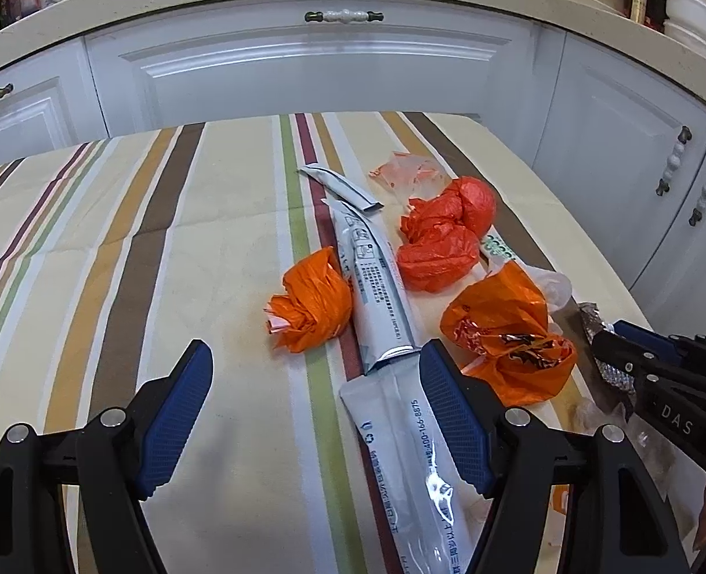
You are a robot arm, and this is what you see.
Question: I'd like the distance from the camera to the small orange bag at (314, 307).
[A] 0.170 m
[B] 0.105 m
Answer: A

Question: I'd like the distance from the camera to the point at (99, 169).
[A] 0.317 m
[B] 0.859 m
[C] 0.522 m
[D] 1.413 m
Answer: A

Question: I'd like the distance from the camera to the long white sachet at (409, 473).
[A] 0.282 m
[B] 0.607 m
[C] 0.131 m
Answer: C

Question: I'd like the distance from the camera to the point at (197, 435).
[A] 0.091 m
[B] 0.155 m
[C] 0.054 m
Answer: B

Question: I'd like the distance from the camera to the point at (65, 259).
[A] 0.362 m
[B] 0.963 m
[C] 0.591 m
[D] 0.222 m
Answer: D

